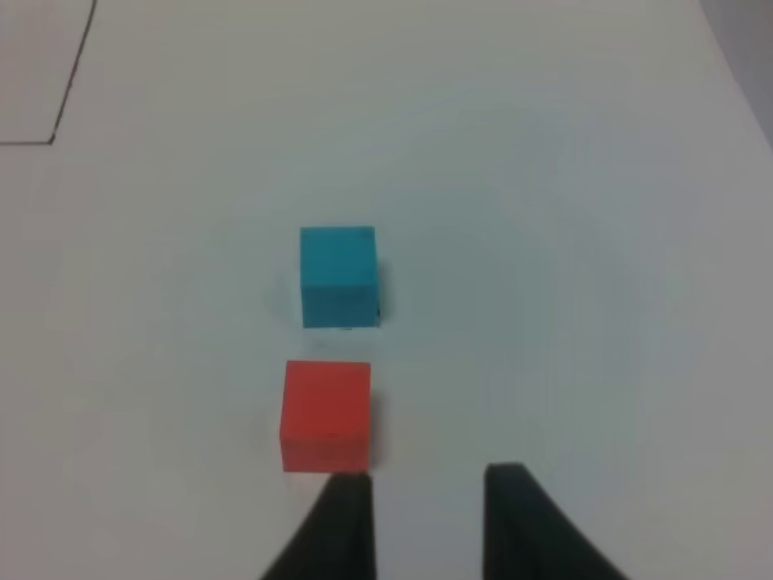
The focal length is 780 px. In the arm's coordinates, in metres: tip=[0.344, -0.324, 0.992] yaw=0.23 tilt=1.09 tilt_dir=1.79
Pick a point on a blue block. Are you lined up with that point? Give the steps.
Blue block: at (339, 264)
Where the gripper would land, going straight down: below the picture
Gap right in the picture ~ -0.018 m
Gap up in the picture ~ 0.227 m
Picture right, in the arm's axes = (cos(yaw), sin(yaw)) = (cos(0.23), sin(0.23)) = (0.974, 0.228)
Picture up, in the arm's axes = (-sin(yaw), cos(yaw)) = (-0.228, 0.974)
Move = gap right * picture right + gap up * picture up = -0.018 * (0.974, 0.228) + 0.227 * (-0.228, 0.974) = (-0.069, 0.217) m
Target = tip + move = (0.344, -0.324) + (-0.069, 0.217) = (0.275, -0.107) m
Distance to move = sqrt((-0.069)**2 + 0.217**2) = 0.228 m
Lined up (within 0.02 m)? 0.228 >= 0.02, so no
